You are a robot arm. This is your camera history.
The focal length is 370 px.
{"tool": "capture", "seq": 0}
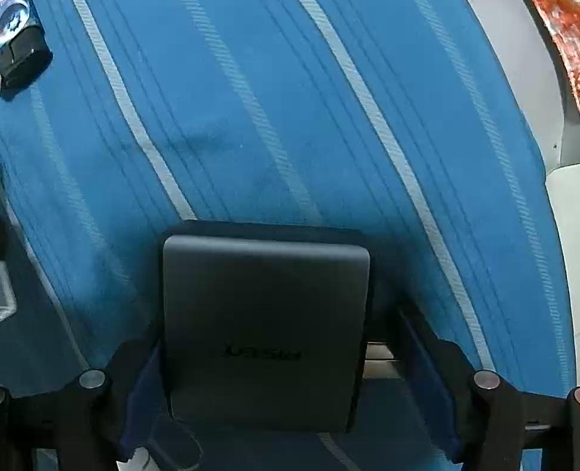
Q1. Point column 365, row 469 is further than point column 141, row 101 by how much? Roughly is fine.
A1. Around 3 centimeters.

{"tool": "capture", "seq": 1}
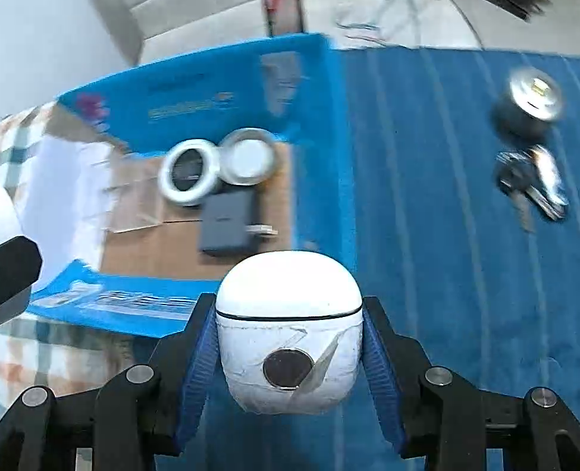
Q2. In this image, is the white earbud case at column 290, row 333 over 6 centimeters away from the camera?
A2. Yes.

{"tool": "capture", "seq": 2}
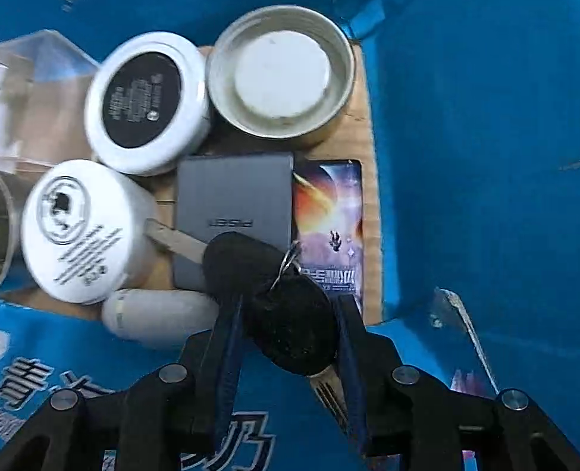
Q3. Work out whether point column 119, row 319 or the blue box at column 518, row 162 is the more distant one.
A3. Point column 119, row 319.

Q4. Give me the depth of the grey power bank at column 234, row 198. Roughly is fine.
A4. Around 13 centimeters.

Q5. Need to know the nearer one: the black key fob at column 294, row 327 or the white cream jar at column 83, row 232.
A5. The black key fob.

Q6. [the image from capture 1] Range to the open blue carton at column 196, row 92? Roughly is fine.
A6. Around 34 centimeters.

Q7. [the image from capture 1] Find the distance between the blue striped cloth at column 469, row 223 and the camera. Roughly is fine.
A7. Around 32 centimeters.

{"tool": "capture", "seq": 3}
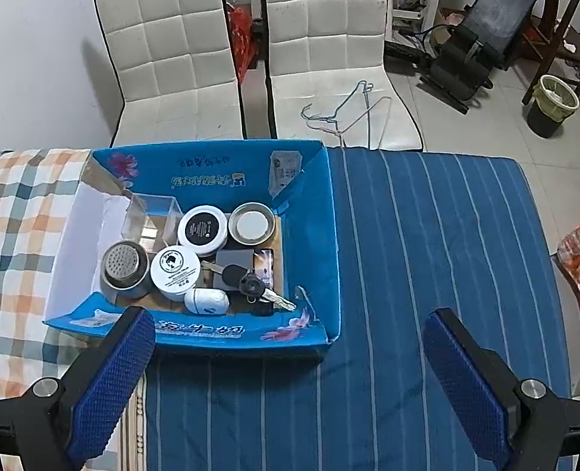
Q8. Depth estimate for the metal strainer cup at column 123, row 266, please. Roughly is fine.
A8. Around 43 centimeters.

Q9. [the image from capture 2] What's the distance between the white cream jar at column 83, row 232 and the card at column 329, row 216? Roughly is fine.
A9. Around 10 centimeters.

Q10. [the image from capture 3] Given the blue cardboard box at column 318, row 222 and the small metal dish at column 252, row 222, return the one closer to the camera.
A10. The blue cardboard box.

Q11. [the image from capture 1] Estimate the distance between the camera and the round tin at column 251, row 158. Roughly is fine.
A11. Around 36 centimeters.

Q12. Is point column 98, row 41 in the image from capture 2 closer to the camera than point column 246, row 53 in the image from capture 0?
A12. No.

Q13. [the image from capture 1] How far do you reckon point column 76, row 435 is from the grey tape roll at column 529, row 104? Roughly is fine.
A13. Around 40 centimeters.

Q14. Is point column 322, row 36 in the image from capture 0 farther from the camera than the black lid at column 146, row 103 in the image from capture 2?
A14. No.

